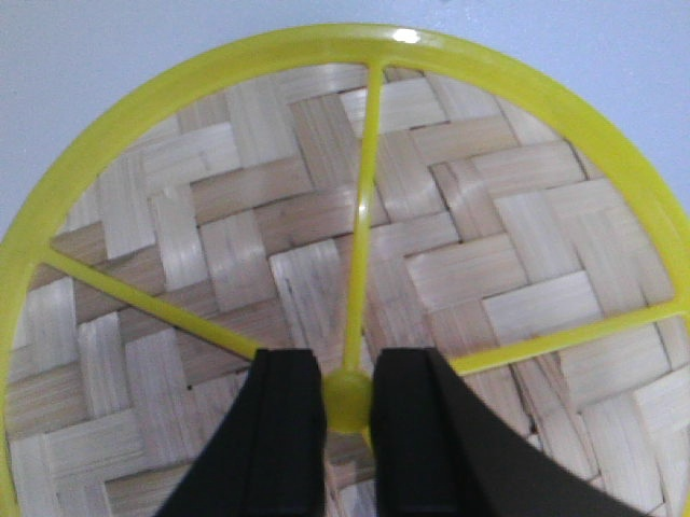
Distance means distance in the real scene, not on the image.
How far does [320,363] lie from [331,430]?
0.016 m

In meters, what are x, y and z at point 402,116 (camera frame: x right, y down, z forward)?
(0.017, -0.037, 0.151)

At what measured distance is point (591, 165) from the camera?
14.9 cm

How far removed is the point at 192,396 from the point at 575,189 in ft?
0.378

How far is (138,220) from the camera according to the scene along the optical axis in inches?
5.77

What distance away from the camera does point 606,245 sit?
14.3 cm

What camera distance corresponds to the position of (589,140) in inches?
5.92

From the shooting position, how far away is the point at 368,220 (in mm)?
140

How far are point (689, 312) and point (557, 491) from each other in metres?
0.098

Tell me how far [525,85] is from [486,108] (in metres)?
0.013

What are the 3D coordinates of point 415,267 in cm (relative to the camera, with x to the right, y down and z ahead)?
(1.9, 0.6, 13.7)

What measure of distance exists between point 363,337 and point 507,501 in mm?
65

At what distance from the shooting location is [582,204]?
5.71 inches

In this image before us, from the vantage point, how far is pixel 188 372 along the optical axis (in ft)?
0.443

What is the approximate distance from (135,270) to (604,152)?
133 millimetres

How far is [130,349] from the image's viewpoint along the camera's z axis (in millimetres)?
138

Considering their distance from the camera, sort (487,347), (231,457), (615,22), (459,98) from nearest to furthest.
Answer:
(231,457) → (487,347) → (459,98) → (615,22)

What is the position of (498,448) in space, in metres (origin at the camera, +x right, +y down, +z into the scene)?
(0.024, 0.030, 0.080)

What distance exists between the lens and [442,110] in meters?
0.153

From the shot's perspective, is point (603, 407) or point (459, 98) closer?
point (603, 407)

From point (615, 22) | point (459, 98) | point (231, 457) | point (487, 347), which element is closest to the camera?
point (231, 457)

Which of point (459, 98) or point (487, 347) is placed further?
point (459, 98)
